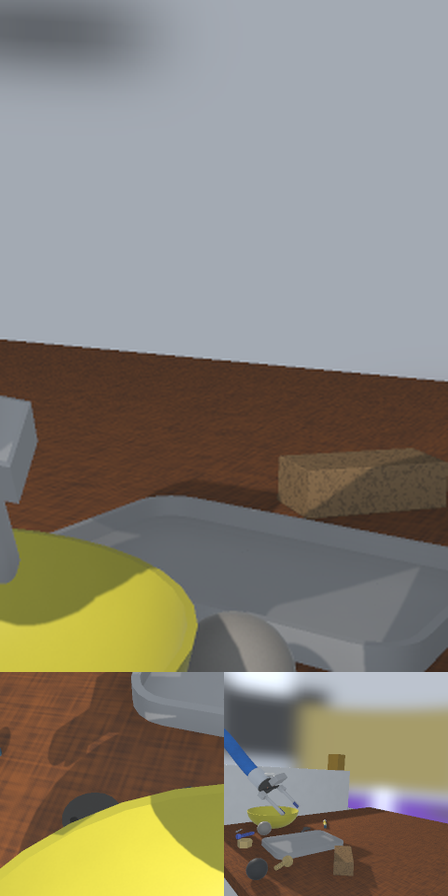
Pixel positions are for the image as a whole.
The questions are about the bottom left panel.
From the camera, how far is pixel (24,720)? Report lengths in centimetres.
~24.4 centimetres.

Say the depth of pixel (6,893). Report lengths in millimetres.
~120 millimetres.

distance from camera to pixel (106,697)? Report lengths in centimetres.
~24.9 centimetres.

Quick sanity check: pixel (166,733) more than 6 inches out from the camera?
Yes.

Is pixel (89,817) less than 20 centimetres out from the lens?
Yes.

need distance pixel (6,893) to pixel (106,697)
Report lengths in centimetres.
~15.3 centimetres.

